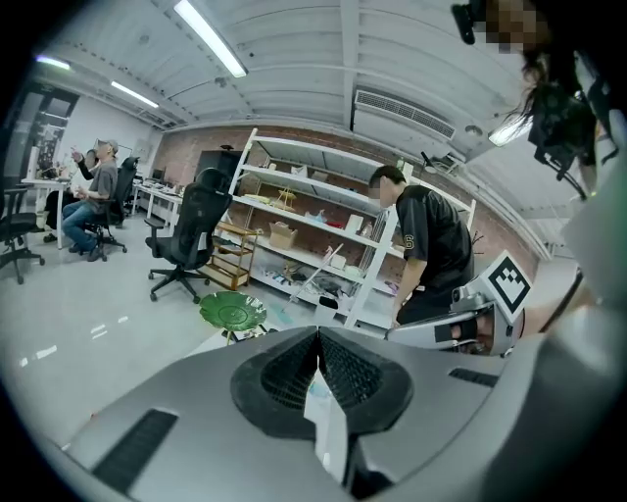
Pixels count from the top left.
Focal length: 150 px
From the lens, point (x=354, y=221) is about 1.74 meters away.
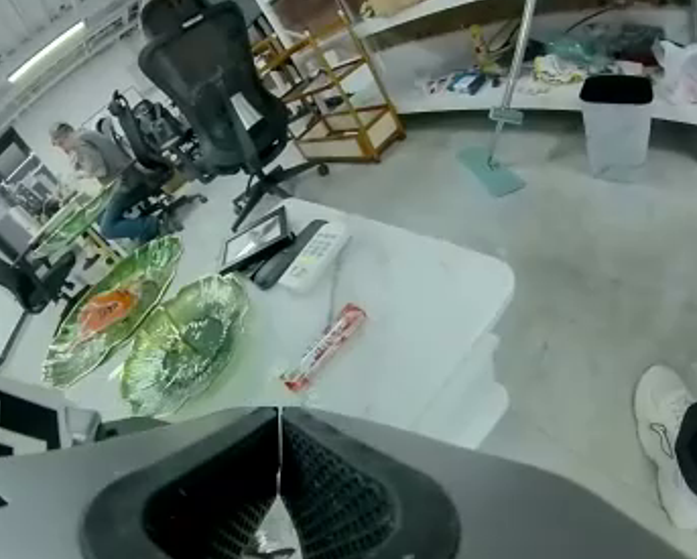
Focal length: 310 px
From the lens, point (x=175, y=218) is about 2.37 meters away.
